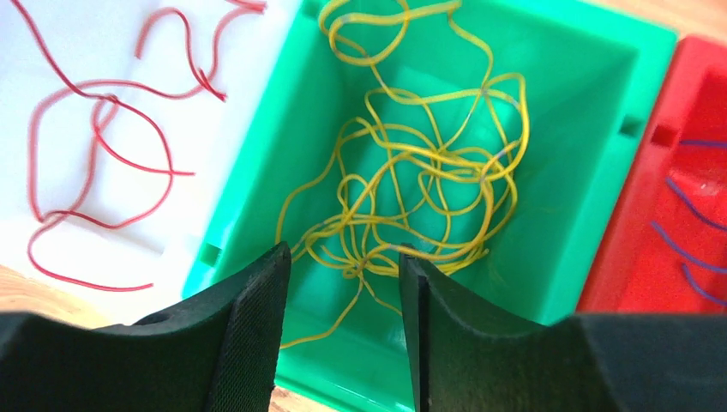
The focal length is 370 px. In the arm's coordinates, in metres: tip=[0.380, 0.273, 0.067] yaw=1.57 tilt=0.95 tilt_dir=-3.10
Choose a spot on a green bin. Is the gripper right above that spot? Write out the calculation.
Green bin: pixel (589, 55)
Where the gripper would land: (353, 248)
Offset right in the image ≈ 0.087 m
Offset up in the image ≈ 0.070 m
Image right, in the arm's axes = (cos(yaw), sin(yaw)) = (cos(1.57), sin(1.57)) = (0.001, 1.000)
Image up, in the arm's axes = (-sin(yaw), cos(yaw)) = (-1.000, 0.001)
Move = offset right · image right + offset up · image up = 0.087 · (0.001, 1.000) + 0.070 · (-1.000, 0.001) = (-0.070, 0.087) m
Goal = tip + move = (0.380, 0.273) + (-0.070, 0.087) = (0.310, 0.360) m
Distance to move = √((-0.070)² + 0.087²) = 0.112 m
Lined up (within 0.02 m)? 0.112 ≥ 0.02, so no
